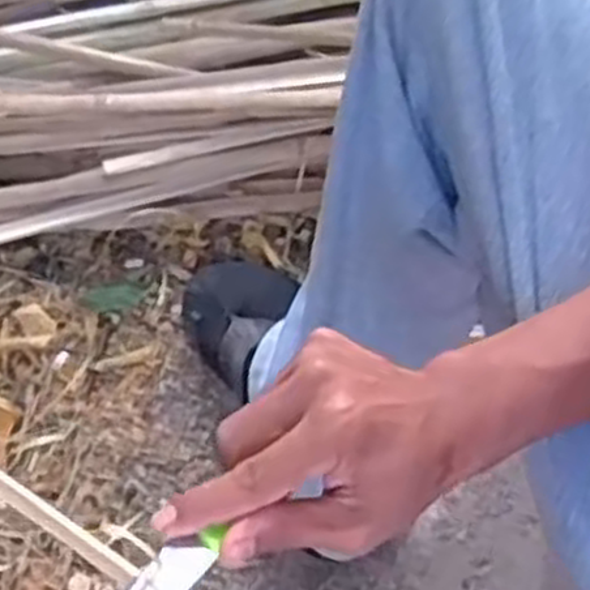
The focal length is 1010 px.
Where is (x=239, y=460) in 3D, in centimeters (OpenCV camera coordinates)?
(-2.4, 7.1, 44.2)

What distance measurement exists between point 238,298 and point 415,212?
0.296 m

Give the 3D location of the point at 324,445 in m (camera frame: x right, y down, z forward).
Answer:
(0.012, 0.062, 0.419)

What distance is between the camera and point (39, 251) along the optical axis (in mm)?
894

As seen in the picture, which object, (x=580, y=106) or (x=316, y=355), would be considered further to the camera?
(x=580, y=106)

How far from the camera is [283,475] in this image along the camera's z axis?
0.423 metres

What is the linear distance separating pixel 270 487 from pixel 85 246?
1.720 feet

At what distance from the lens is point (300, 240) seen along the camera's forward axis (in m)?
0.897

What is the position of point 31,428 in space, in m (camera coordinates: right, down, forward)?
(-0.209, 0.106, 0.818)

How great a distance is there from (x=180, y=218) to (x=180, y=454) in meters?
0.206

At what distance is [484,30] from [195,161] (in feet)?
1.297

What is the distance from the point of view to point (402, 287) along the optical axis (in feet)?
2.040

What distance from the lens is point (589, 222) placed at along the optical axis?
0.519m

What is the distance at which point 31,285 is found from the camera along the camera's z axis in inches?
34.47

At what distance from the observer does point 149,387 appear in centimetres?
86.0

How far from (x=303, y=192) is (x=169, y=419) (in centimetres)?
23.1

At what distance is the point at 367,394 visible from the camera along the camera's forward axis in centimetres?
43.4

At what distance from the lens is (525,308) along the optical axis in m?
0.516

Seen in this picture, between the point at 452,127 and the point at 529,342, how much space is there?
0.148 meters
